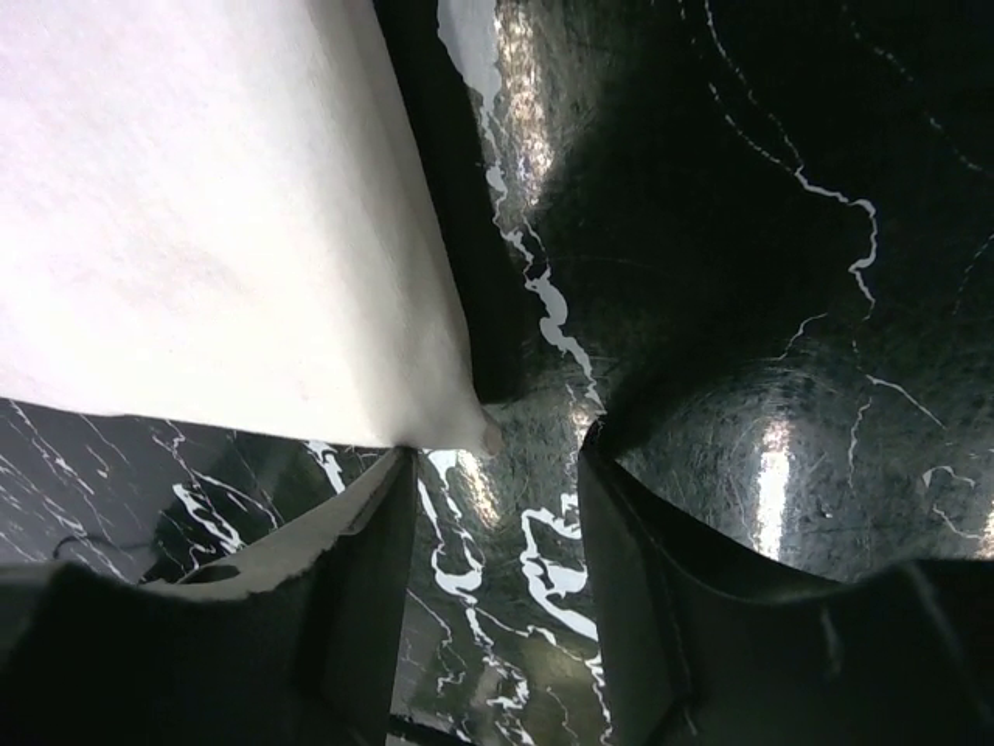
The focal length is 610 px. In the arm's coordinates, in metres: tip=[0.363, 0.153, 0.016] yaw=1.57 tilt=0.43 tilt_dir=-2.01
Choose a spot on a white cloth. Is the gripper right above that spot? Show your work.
White cloth: pixel (222, 255)
Where the gripper would land: (506, 440)
Error right in the picture ≈ -0.057 m
Error up in the picture ≈ 0.050 m
Picture right, in the arm's axes = (cos(yaw), sin(yaw)) = (cos(1.57), sin(1.57)) = (0.001, 1.000)
Picture up, in the arm's axes = (-sin(yaw), cos(yaw)) = (-1.000, 0.001)
Move = error right × picture right + error up × picture up = -0.057 × (0.001, 1.000) + 0.050 × (-1.000, 0.001) = (-0.050, -0.057) m
Target = tip + move = (0.363, 0.153) + (-0.050, -0.057) = (0.313, 0.096) m
Length of the move = √((-0.050)² + (-0.057)²) = 0.076 m
Lined up (within 0.02 m)? 0.076 ≥ 0.02, so no
